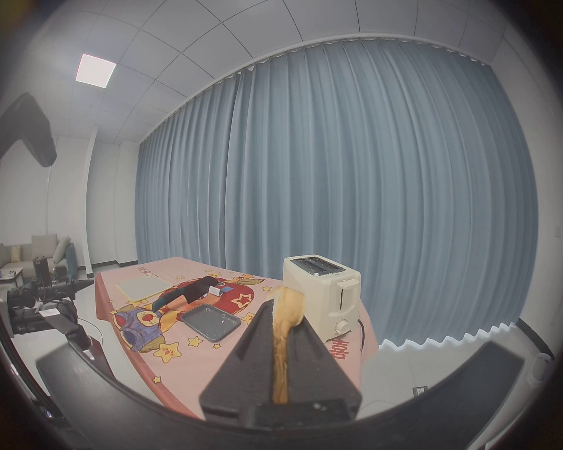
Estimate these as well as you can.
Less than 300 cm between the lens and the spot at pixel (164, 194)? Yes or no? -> Yes
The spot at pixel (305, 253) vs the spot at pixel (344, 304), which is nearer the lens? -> The spot at pixel (344, 304)
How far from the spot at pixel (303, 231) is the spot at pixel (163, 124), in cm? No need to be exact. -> 319 cm
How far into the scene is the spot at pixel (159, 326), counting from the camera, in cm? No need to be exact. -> 29 cm
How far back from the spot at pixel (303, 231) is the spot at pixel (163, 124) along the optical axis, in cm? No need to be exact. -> 93 cm
